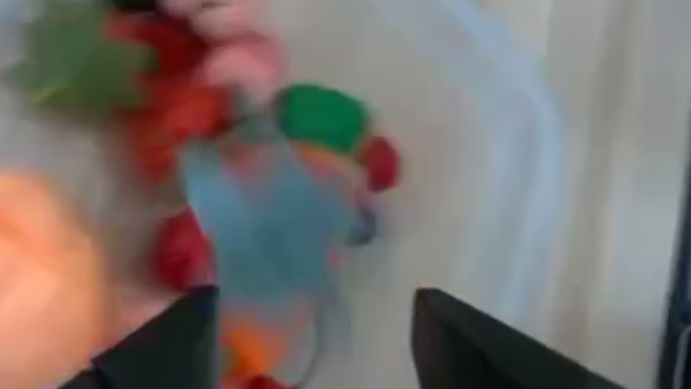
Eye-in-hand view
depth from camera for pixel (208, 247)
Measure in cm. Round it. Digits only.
18
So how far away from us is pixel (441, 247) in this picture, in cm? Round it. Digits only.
30
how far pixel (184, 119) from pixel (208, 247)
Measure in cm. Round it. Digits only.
4
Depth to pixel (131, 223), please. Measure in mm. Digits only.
207
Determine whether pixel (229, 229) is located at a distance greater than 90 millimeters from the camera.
Yes.
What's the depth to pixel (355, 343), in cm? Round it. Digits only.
26
